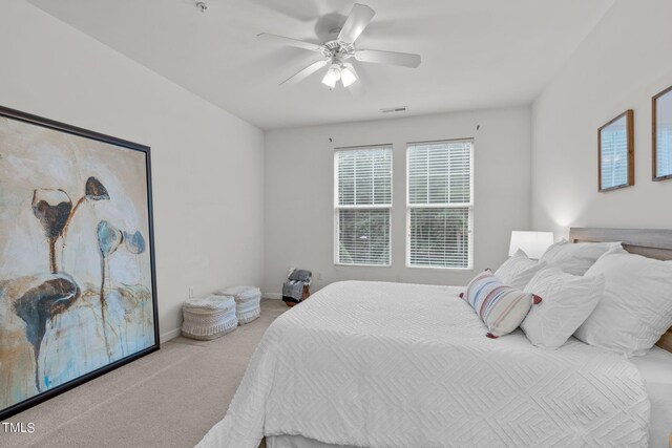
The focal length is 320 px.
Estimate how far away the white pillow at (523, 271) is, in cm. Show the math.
Endpoints: (494, 274), (546, 265)
Physical size ~ 37.3 cm
Apparent size = sqrt((546 - 494)**2 + (274 - 265)**2) = 53 px
Distance from the camera = focal length * physical size / apparent size = 320 * 37.3 / 53 = 225.2 cm
